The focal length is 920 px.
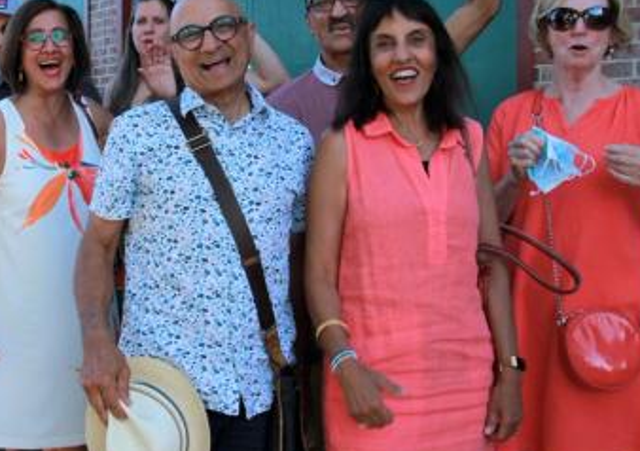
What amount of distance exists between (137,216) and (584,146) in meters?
1.20

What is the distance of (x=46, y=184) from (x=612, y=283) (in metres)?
1.69

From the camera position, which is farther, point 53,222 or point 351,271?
point 53,222

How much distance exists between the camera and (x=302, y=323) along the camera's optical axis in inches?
103

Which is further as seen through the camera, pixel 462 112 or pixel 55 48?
pixel 55 48

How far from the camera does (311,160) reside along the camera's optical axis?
7.92 ft

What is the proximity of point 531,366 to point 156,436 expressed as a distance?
1.05 metres

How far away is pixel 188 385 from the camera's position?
7.12ft

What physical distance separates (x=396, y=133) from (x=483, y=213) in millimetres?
330

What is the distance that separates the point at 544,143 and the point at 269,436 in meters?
1.02

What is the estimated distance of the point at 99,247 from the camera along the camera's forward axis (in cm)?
228

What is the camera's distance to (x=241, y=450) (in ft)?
7.53

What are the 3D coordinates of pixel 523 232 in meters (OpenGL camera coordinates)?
(0.56, -0.02, -2.57)

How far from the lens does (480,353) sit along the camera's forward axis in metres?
2.30

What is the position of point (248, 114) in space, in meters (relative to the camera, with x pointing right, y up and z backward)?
(-0.18, 0.28, -2.35)

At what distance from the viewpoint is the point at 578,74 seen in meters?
2.57

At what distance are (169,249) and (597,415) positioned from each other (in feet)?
3.97

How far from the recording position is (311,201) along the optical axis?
2.27 m

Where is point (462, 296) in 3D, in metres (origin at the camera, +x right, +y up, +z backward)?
(0.35, -0.17, -2.27)

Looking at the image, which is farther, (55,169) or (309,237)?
(55,169)

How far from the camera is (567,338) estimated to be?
7.92 feet
